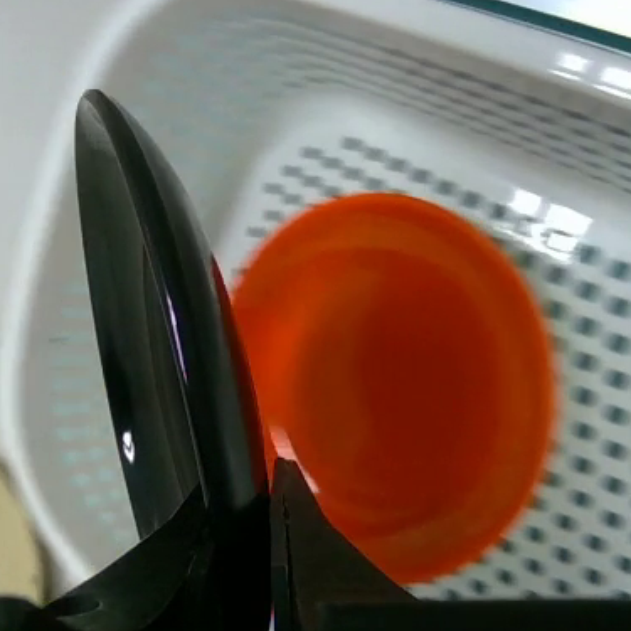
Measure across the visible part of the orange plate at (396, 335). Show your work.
True size ≈ 14.1 cm
Edges: (263, 246), (531, 491)
Size in pixels = √((531 − 263)² + (491 − 246)²) = 363 px
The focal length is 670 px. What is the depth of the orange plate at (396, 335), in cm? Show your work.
Distance from the camera = focal length × true size ÷ size in pixels = 670 × 14.1 ÷ 363 = 26.0 cm
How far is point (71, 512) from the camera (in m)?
0.293
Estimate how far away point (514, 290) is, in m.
0.218
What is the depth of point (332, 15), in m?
0.192
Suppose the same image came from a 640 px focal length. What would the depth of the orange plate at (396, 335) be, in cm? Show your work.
Distance from the camera = focal length × true size ÷ size in pixels = 640 × 14.1 ÷ 363 = 24.9 cm
